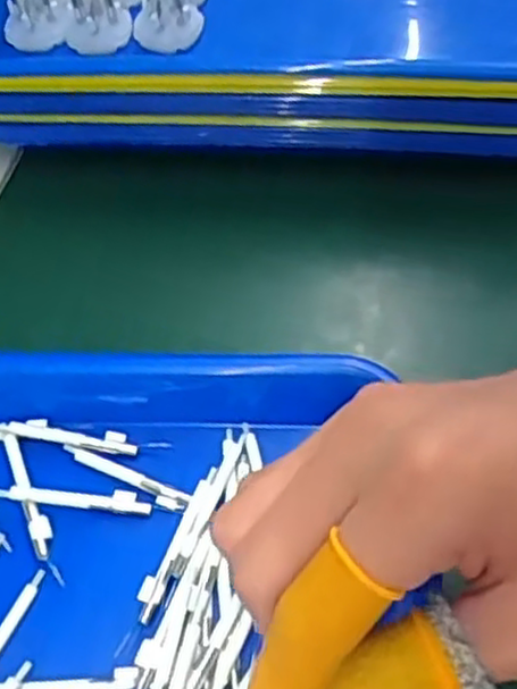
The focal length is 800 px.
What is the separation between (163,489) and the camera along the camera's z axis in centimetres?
31.8

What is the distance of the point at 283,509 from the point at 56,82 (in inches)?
10.26

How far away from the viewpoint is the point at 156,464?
1.071ft

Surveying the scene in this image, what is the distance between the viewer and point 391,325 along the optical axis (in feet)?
1.195

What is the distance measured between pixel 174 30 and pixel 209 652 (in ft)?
0.978

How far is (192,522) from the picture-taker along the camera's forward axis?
0.304m

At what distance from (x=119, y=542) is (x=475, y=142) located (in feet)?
0.800

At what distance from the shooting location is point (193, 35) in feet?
1.342

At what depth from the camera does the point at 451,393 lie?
0.662 ft

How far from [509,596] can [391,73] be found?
0.238 meters

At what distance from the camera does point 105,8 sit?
402mm

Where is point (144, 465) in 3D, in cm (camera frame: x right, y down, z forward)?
(-4.6, 4.8, 32.6)

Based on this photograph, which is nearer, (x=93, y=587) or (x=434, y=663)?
(x=434, y=663)

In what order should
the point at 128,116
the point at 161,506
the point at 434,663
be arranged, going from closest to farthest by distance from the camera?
the point at 434,663 < the point at 161,506 < the point at 128,116

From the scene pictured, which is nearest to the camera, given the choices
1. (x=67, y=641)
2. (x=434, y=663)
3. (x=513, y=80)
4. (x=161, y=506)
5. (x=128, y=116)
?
(x=434, y=663)

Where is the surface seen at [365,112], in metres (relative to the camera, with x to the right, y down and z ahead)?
(0.051, -0.110, 0.373)

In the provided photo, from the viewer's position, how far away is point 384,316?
366 millimetres

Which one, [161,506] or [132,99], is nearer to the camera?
[161,506]

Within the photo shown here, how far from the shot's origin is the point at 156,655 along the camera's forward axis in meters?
0.278

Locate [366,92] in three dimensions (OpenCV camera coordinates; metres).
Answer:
(0.050, -0.117, 0.362)

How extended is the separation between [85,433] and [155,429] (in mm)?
28

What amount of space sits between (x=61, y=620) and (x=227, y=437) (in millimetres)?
90

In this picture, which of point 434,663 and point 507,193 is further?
point 507,193
